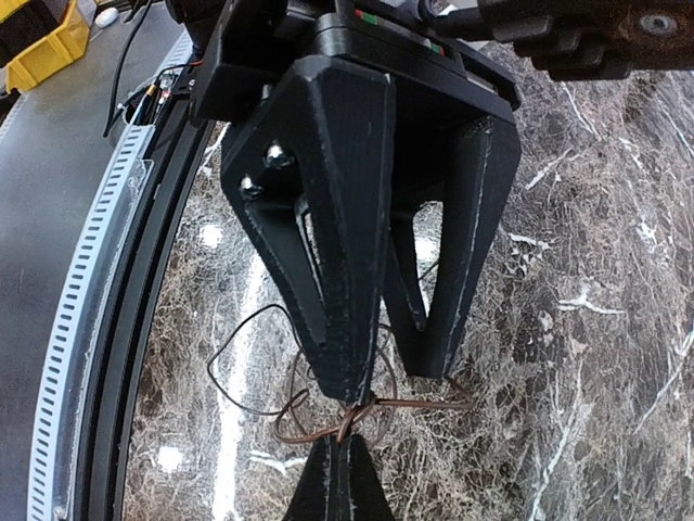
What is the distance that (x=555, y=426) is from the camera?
0.233 meters

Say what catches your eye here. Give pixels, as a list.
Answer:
- thin brown cable (284, 426)
- tangled knot (369, 413)

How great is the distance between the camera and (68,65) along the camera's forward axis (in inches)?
19.11

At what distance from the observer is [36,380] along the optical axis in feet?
0.916

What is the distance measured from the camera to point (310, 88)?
0.067m

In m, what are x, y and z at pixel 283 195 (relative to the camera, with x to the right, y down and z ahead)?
(-0.016, -0.020, 0.111)

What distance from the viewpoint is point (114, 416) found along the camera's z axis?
26.5cm

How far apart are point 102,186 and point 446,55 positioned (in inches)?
15.70

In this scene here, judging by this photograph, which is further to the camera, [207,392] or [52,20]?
[52,20]

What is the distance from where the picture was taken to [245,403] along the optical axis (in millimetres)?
264

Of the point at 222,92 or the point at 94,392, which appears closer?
the point at 222,92

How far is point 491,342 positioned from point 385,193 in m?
0.227

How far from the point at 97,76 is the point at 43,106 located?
115mm

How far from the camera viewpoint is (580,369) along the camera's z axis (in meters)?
0.246

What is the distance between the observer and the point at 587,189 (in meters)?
0.304

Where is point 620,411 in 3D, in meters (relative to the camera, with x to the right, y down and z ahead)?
(0.234, 0.124, 0.227)

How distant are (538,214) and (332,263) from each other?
0.941 ft

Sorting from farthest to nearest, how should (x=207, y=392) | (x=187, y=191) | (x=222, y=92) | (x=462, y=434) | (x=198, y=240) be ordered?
(x=187, y=191), (x=198, y=240), (x=207, y=392), (x=462, y=434), (x=222, y=92)
